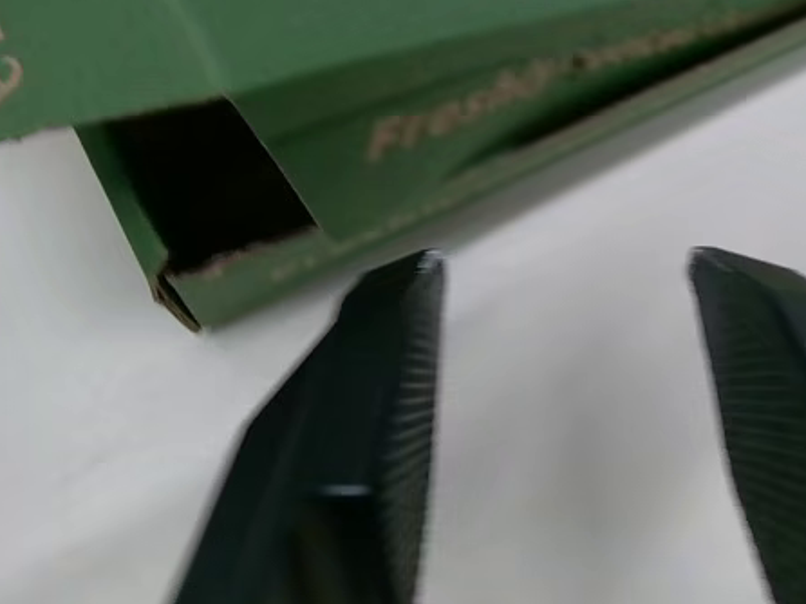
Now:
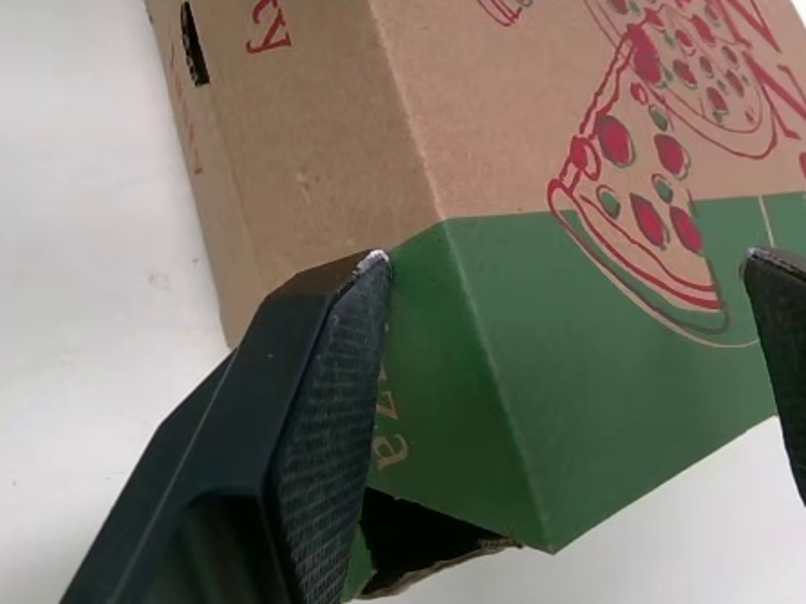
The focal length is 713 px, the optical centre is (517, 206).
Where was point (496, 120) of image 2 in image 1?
out of view
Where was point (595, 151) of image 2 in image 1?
out of view
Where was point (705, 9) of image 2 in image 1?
out of view
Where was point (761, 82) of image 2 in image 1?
out of view
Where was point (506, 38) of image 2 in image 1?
out of view
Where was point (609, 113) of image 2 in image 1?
out of view
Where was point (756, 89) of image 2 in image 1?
out of view
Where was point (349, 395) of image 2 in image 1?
on the gripper
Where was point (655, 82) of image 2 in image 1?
out of view
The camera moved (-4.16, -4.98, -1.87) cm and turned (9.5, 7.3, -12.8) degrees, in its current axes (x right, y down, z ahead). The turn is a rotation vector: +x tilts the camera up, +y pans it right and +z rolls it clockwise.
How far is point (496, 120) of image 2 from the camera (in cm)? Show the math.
In image 1: out of view, so can't triangulate
Estimated depth ≈ 11.7 cm
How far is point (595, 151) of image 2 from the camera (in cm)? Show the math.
In image 1: out of view, so can't triangulate
Estimated depth ≈ 13.5 cm
